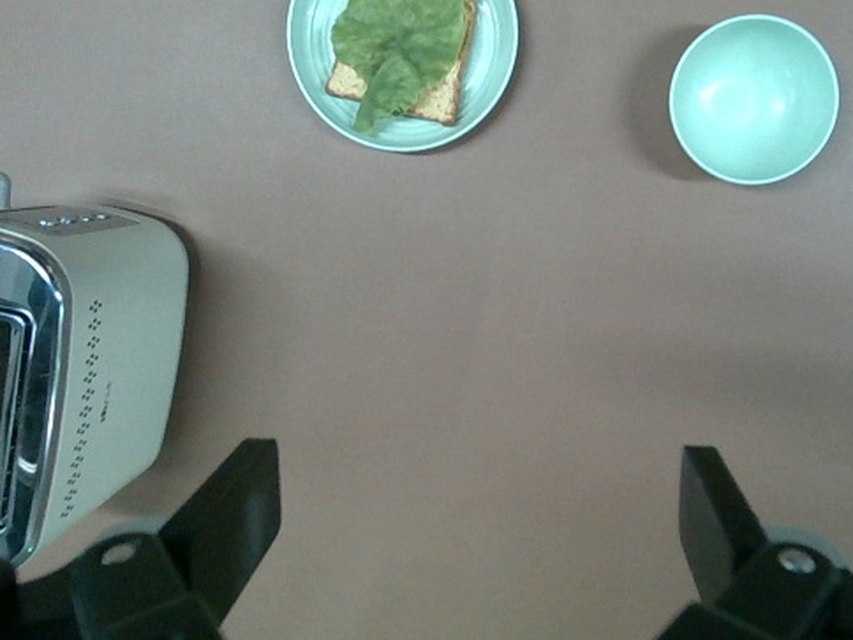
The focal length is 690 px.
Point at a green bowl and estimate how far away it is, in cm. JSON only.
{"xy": [755, 89], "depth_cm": 58.7}
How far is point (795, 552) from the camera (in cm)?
10.6
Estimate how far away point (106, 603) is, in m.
0.092
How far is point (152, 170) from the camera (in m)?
0.627
